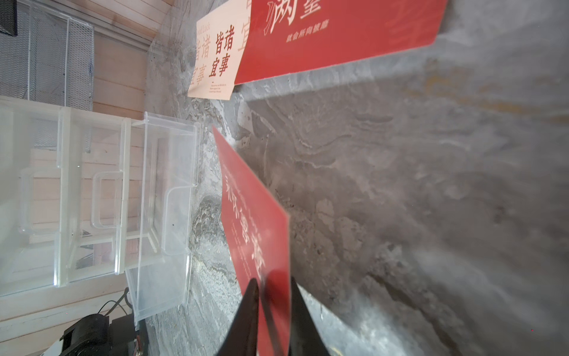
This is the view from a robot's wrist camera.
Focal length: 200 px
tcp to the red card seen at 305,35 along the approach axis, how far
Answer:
Around 78 millimeters to go.
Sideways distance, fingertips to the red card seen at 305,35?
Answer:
From here, 18 millimeters to the right.
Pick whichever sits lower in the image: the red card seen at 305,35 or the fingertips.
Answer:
The fingertips are lower in the image.
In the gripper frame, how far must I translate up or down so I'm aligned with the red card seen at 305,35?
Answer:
Go 105 millimeters up.
